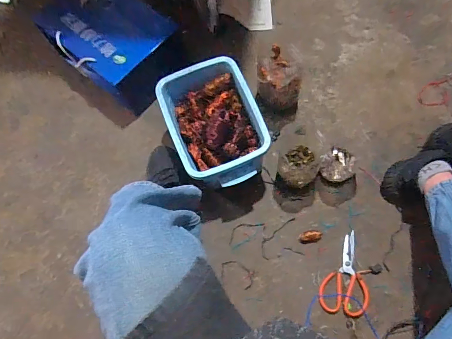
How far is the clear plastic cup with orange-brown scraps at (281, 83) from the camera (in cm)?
84.8
